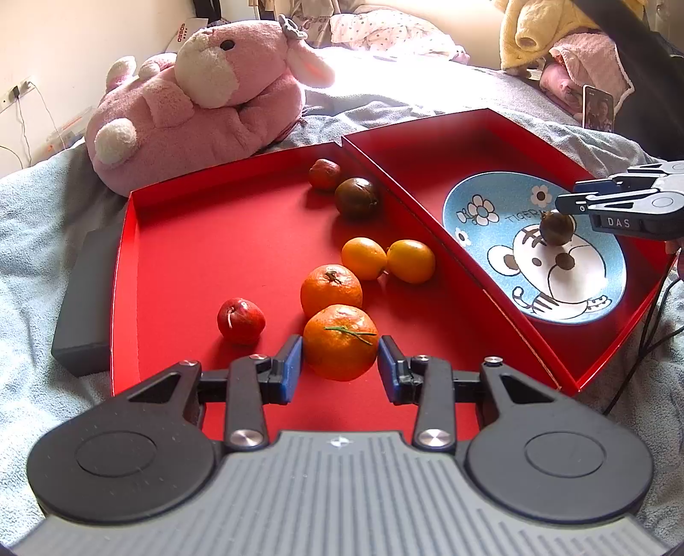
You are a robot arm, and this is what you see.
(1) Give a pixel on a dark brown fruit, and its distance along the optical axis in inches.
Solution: 355,198, 11 in
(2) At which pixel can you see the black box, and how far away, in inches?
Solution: 81,308, 8 in
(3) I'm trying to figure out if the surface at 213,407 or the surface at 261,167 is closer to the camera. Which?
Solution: surface at 213,407
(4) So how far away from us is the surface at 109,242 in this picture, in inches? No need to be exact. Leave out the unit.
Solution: 11
